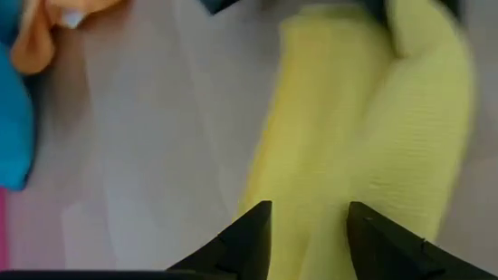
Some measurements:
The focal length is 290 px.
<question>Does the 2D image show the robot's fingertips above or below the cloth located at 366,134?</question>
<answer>below</answer>
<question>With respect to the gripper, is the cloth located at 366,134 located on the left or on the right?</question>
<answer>right</answer>
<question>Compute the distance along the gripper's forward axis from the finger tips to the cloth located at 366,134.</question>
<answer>2.5 cm</answer>
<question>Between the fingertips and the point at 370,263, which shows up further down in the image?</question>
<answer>the point at 370,263</answer>
